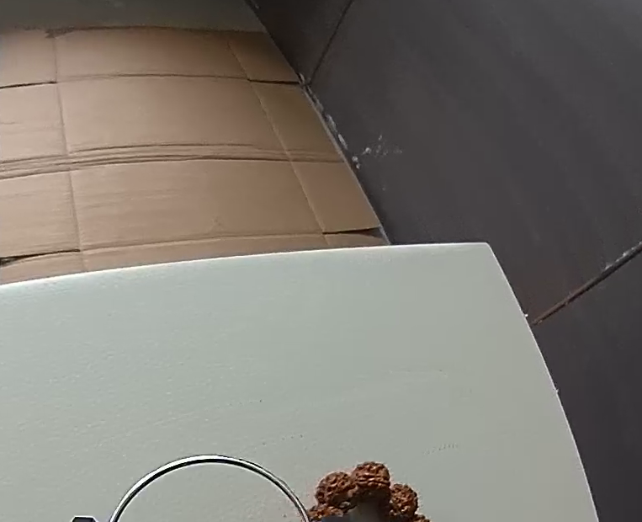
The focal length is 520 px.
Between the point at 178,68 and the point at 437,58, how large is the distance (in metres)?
0.554

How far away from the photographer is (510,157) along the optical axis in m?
0.738

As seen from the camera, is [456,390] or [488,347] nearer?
[456,390]

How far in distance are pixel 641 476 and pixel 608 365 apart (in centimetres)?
15.1

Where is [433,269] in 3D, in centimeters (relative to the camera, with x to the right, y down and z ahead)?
(7.1, 0.3, 32.4)

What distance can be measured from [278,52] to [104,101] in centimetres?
50.1

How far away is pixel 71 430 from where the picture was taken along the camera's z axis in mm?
182

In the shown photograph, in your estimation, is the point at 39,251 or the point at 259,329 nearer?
the point at 259,329

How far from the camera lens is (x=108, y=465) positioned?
0.592 ft

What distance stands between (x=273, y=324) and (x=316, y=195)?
74.4 centimetres

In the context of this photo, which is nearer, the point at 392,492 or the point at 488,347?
the point at 392,492

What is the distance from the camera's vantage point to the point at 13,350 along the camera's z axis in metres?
0.190

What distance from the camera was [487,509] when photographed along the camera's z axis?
24.5 centimetres

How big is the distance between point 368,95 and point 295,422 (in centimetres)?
89.0

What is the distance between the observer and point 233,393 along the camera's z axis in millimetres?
222

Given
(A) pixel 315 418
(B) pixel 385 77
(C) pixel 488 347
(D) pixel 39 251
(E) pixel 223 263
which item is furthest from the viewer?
(B) pixel 385 77

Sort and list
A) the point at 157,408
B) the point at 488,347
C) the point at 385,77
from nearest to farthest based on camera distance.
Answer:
the point at 157,408, the point at 488,347, the point at 385,77

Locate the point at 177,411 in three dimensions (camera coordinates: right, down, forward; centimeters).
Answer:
(-6.1, 6.3, 20.6)

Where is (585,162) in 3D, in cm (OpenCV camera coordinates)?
(35.8, -15.1, 63.0)

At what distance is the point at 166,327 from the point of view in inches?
8.95

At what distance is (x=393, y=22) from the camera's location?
0.914m

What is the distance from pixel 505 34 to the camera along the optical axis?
0.711 meters

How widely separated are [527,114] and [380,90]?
1.133 ft
